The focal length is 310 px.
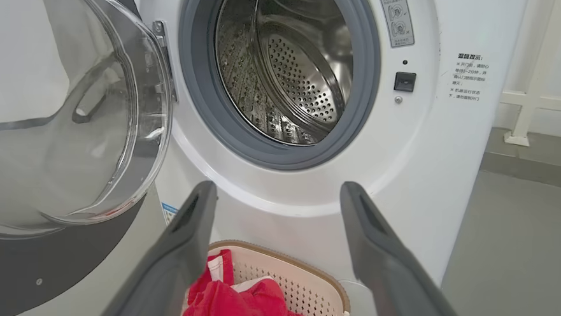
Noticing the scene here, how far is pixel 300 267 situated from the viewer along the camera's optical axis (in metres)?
0.560

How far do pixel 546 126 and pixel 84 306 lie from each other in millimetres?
1576

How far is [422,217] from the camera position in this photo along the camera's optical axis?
41.7 cm

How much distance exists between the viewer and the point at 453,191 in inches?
15.15

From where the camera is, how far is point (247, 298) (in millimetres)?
562

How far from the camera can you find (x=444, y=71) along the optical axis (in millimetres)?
339

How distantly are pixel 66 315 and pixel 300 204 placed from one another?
1.808ft

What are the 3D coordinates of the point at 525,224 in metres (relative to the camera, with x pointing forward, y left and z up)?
(0.854, -0.661, -0.181)

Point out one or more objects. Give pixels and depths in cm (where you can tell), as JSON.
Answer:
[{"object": "grey sticker", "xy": [392, 7], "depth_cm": 35.5}, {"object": "blue sticker", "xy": [168, 209]}, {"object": "printed characters", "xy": [467, 77], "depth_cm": 33.1}]

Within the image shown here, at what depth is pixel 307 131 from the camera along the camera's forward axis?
85.9 cm

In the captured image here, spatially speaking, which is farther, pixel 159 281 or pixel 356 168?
pixel 356 168

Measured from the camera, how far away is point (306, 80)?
33.25 inches

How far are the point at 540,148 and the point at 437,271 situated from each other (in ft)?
3.171

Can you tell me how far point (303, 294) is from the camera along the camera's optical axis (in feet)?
1.874

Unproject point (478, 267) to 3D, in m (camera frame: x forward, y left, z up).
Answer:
(0.726, -0.456, -0.253)

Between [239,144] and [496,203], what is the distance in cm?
82.5

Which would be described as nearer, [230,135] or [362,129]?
[362,129]

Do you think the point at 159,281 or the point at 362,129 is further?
the point at 362,129
